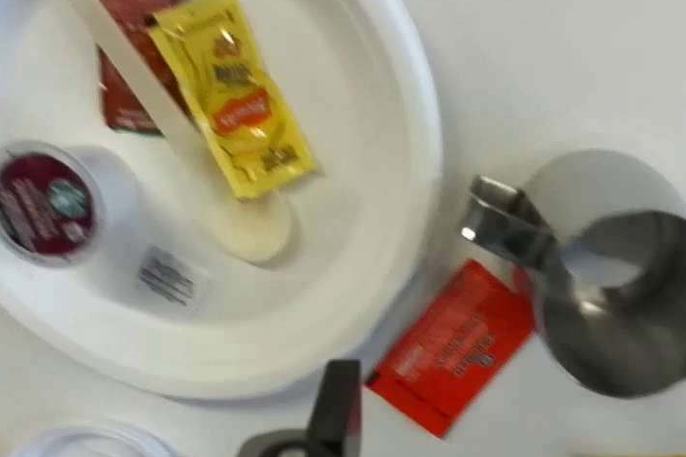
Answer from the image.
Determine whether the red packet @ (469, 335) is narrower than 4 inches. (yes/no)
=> yes
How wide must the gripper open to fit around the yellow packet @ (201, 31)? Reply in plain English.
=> Width-wise, the yellow packet @ (201, 31) comes in at 1.4 inches.
